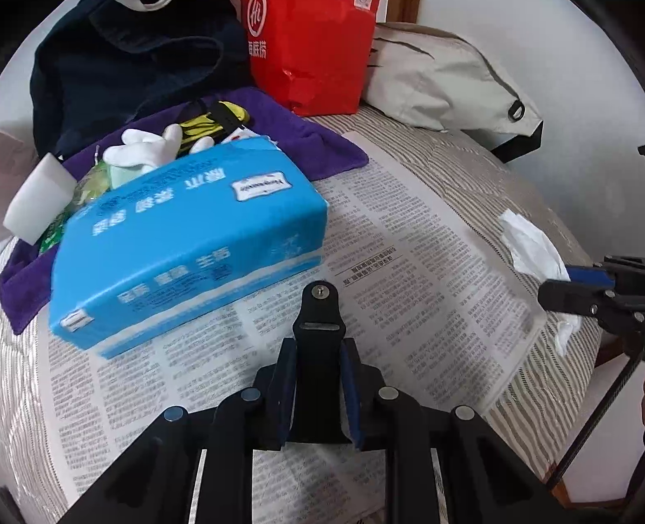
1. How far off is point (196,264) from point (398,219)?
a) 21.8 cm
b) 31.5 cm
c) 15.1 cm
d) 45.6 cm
c) 15.1 cm
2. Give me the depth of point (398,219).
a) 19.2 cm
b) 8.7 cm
a) 19.2 cm
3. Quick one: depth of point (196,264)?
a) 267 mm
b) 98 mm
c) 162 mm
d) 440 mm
b) 98 mm
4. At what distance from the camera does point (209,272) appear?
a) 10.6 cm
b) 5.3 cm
a) 10.6 cm
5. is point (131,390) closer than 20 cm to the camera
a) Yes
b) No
a) Yes
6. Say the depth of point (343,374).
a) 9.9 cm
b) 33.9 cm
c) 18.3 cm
a) 9.9 cm
